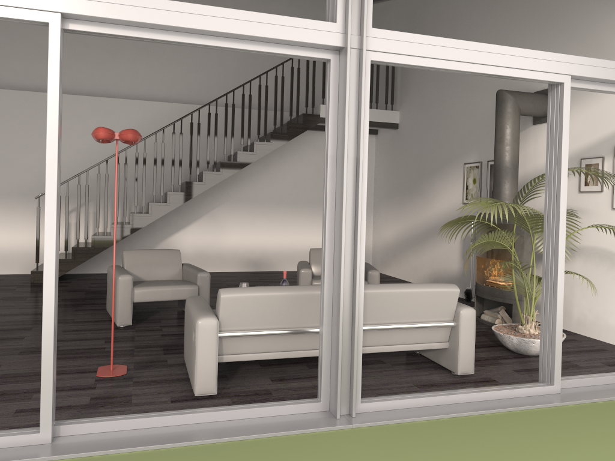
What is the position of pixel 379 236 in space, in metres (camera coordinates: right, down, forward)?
(1.40, 0.51, 10.27)

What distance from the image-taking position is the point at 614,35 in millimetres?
5244

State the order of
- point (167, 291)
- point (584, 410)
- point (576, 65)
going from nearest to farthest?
point (584, 410)
point (576, 65)
point (167, 291)

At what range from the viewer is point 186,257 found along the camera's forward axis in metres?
9.52

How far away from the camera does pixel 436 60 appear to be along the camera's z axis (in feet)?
11.0

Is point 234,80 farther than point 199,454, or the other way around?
point 234,80

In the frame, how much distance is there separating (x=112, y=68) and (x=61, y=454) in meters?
8.70

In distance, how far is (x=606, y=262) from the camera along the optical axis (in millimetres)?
5270

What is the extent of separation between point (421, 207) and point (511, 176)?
2.97 meters

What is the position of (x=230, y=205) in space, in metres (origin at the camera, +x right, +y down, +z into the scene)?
(-1.41, -0.08, 9.73)

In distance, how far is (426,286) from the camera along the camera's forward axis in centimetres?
392

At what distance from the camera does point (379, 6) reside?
1054 cm

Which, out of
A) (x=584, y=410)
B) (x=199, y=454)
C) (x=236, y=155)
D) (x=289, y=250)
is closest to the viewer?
(x=199, y=454)

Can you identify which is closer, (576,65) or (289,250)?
(576,65)

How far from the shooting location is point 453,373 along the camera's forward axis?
4.10m

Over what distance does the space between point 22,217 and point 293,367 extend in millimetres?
6540

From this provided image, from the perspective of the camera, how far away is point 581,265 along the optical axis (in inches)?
219

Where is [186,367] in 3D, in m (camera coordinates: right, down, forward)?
(-0.90, 1.17, 3.96)

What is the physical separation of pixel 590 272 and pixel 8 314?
6168 mm

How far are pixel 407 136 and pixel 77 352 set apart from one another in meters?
6.57

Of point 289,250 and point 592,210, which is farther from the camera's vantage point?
point 289,250

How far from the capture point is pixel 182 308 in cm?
611

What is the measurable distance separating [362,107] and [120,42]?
8.31 m
